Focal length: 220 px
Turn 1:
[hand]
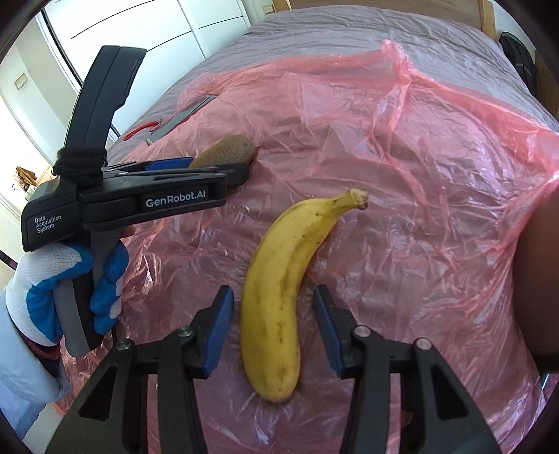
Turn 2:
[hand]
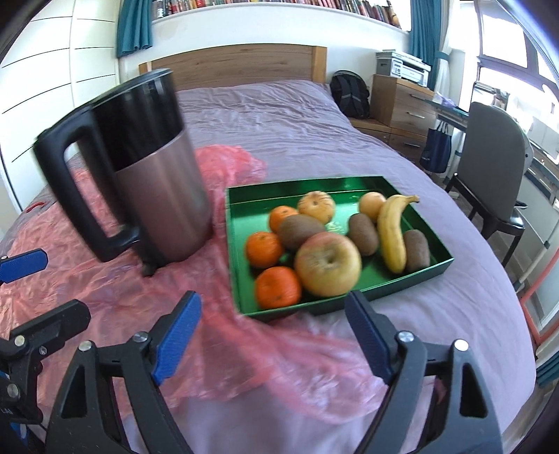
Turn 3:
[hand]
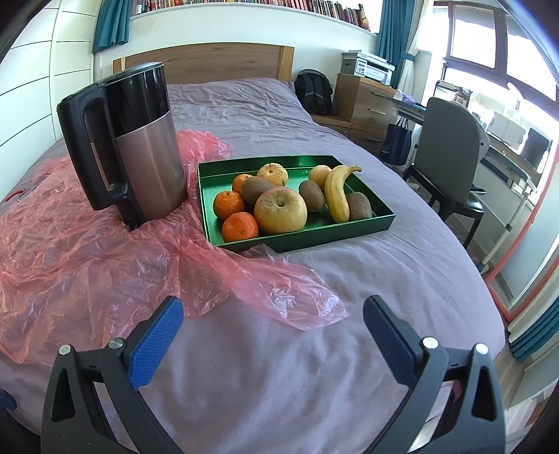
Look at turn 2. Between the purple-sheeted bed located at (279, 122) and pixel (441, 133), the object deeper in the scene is pixel (441, 133).
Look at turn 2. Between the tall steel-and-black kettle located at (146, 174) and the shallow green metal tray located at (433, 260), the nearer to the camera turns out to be the tall steel-and-black kettle.
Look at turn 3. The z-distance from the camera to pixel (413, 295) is 21 cm.
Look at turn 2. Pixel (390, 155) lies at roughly 57 cm from the camera.
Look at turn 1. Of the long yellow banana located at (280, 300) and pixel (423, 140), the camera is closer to the long yellow banana located at (280, 300).
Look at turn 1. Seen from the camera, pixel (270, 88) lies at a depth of 23 cm.
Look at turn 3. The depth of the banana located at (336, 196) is 32 cm.
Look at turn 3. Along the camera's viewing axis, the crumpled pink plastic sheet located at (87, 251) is 21 cm out.
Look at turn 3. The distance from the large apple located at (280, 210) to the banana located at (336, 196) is 12 cm.
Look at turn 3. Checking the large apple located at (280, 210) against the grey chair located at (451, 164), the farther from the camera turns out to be the grey chair.
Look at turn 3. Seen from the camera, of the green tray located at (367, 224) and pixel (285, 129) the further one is pixel (285, 129).
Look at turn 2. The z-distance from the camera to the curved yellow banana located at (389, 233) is 25 cm.
